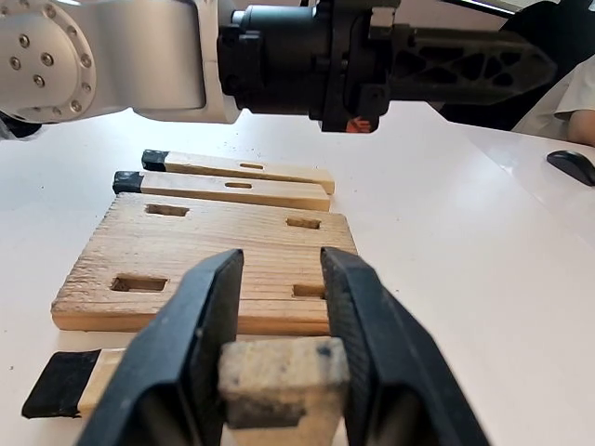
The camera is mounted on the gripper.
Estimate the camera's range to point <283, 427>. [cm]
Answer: It's about 7.1 cm away.
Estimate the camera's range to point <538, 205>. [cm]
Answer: It's about 44.6 cm away.
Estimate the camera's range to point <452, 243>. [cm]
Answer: It's about 33.5 cm away.
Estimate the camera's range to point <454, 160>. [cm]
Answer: It's about 50.7 cm away.
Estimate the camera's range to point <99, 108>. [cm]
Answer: It's about 15.8 cm away.
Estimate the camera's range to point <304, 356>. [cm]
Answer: It's about 6.7 cm away.
